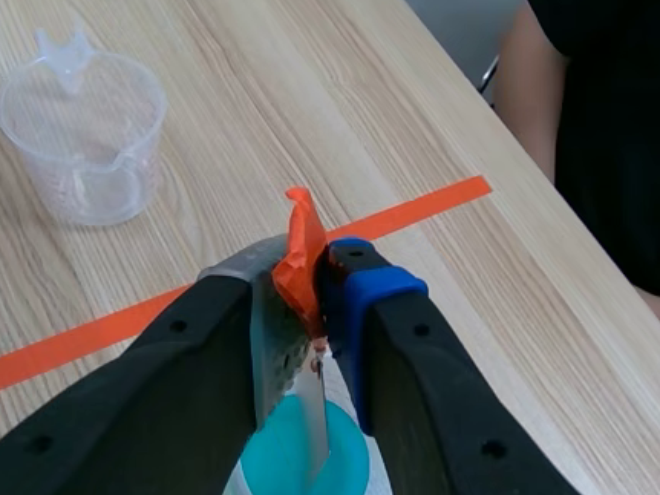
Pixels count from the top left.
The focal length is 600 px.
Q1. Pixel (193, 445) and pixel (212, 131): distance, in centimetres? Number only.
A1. 42.4

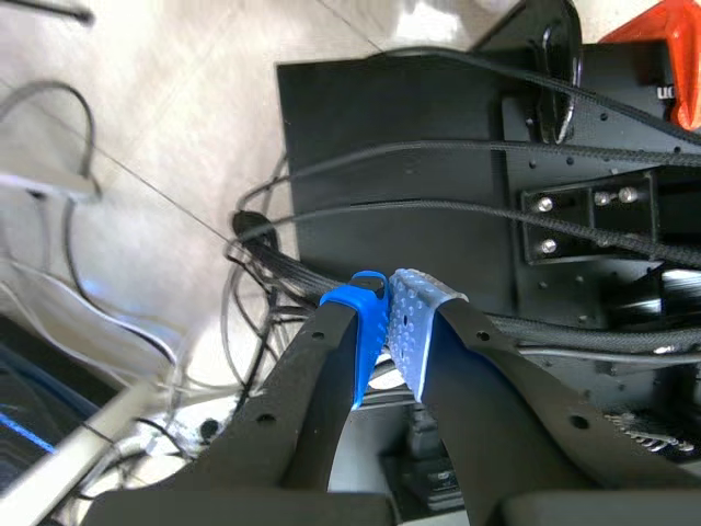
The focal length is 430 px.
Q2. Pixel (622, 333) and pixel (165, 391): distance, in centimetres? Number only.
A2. 74.8

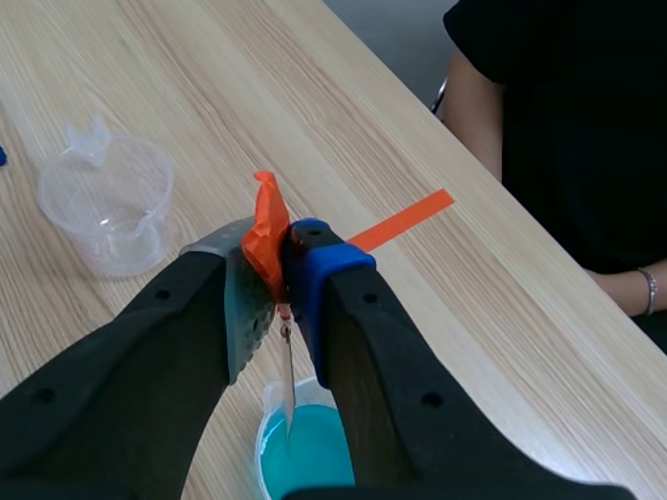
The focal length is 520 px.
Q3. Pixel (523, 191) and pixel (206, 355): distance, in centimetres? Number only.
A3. 67.5

